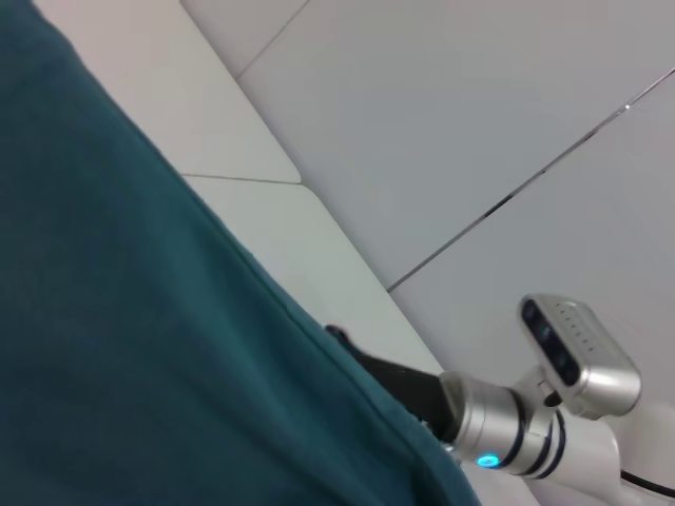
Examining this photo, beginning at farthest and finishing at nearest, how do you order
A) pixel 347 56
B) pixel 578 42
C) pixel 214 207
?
pixel 347 56, pixel 578 42, pixel 214 207

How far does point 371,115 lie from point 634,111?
32.5 cm

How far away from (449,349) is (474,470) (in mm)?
182

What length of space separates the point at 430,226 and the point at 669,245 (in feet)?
0.92

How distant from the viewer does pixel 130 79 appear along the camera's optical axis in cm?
70.6

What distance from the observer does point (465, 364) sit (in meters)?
0.86

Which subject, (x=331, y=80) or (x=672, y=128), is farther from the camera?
(x=331, y=80)

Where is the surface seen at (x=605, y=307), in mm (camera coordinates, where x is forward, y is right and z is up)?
(781, 331, -60)

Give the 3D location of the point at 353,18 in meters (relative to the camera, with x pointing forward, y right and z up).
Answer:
(0.884, 0.032, 0.327)

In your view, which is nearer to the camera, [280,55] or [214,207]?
[214,207]

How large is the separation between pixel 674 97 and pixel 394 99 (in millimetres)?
333

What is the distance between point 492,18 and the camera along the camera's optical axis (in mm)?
808

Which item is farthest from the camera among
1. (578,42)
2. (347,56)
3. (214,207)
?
(347,56)

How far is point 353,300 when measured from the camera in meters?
0.78

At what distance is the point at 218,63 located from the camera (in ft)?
3.13

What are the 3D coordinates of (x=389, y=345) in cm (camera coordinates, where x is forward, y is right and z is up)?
(77.4, 7.1, -10.6)

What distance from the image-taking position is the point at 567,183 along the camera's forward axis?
0.79 m

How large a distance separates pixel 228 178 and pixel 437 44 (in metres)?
0.33

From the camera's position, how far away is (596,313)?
786 millimetres

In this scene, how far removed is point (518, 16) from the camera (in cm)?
79.6

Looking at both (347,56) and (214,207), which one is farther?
(347,56)

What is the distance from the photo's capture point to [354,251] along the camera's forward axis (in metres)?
0.89

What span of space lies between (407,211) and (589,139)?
9.46 inches
